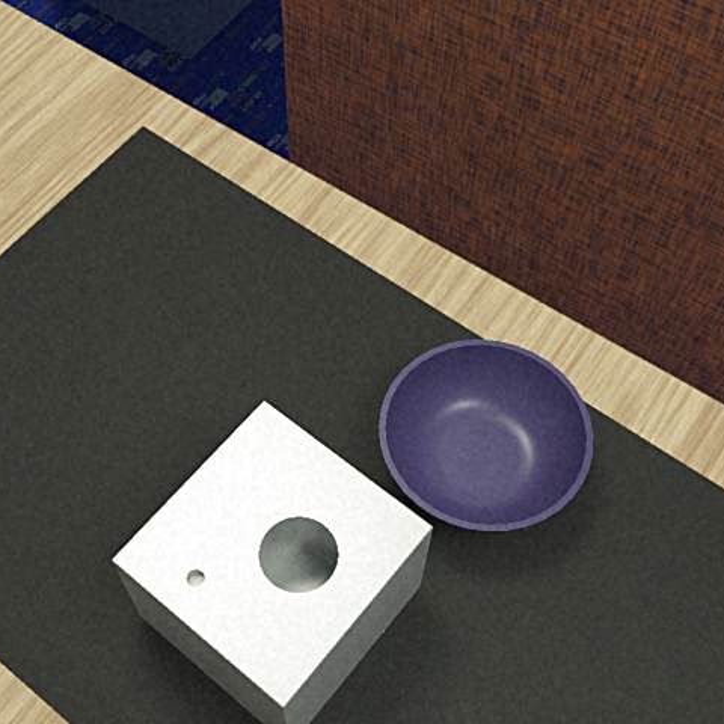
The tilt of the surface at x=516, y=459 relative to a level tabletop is 0°.
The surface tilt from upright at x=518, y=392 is 42°.
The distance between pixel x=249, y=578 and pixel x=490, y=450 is 6 inches.
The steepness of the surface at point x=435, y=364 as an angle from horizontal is 68°.
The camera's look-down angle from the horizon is 60°.
